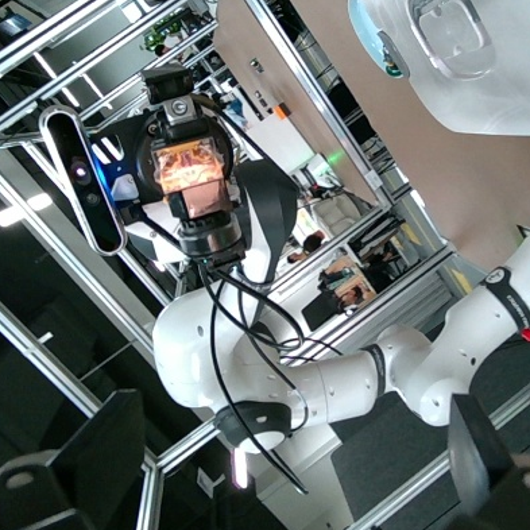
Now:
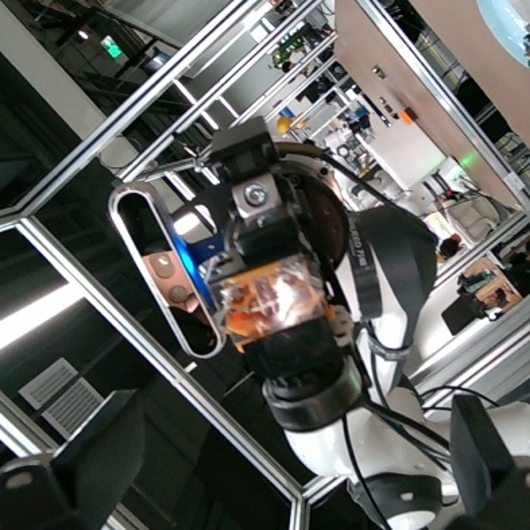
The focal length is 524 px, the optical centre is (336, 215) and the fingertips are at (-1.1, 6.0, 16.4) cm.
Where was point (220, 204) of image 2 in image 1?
[133, 130]
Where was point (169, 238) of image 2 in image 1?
[89, 155]
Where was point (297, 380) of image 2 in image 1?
[202, 222]
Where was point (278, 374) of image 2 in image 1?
[190, 216]
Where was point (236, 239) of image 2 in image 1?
[170, 130]
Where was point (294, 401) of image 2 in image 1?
[199, 234]
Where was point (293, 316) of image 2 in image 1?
[203, 177]
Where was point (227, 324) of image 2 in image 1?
[160, 178]
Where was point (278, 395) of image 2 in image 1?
[188, 233]
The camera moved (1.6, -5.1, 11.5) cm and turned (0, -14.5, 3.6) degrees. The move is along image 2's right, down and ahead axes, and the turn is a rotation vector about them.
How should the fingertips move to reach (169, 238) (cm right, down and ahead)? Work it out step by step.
In image 1: (89, 155)
Lens distortion: small
Corrected for the turn = (89, 155) rotated by (0, 14.5, -3.6) degrees = (234, 170)
Disparity in y = 170 - 238 = -68 px
Pixels from centre = 170 - 215 = -45 px
Depth = (focal length * move down - pixels from centre * move ahead) / disparity = (524 * (-5.1) - (-45) * 11.5) / (-68) = (-2672.4 - (-517.5)) / (-68) = -2154.9 / (-68) = 31.7 cm
Right of the camera = (x - centre x) * depth / focal length = (169 - 336) * 31.7 / 524 = -10.1 cm
Down from the camera = (y - centre y) * depth / focal length = (238 - 215) * 31.7 / 524 = 1.4 cm
Offset = (right, down, depth) - fingertips = (-10.1, 1.4, 31.7) - (-1.1, 6.0, 16.4) = (-9.0, -4.6, 15.3) cm
Between the fingers? no
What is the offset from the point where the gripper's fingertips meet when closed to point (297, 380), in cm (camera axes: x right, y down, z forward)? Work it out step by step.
In image 1: (202, 222)
Lens distortion: small
Corrected for the turn = (202, 222) rotated by (0, 14.5, -3.6) degrees = (338, 226)
Disparity in y = 226 - 380 = -154 px
Pixels from centre = 226 - 215 = 11 px
Depth = (focal length * move down - pixels from centre * move ahead) / disparity = (524 * (-5.1) - 11 * 11.5) / (-154) = (-2672.4 - 126.5) / (-154) = -2798.9 / (-154) = 18.2 cm
Right of the camera = (x - centre x) * depth / focal length = (297 - 336) * 18.2 / 524 = -1.4 cm
Down from the camera = (y - centre y) * depth / focal length = (380 - 215) * 18.2 / 524 = 5.7 cm
Offset = (right, down, depth) - fingertips = (-1.4, 5.7, 18.2) - (-1.1, 6.0, 16.4) = (-0.3, -0.3, 1.8) cm
Between the fingers? no
